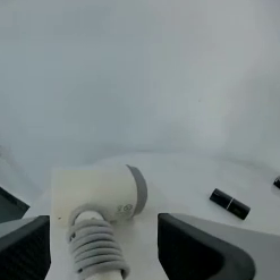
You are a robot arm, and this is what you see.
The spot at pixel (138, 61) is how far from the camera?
50.2 cm
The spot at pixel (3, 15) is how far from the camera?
53.1 cm
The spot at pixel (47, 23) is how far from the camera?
51.4 cm
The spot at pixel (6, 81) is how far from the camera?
63.9 cm
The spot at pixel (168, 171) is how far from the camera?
38.5 cm
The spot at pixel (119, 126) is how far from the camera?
58.1 cm
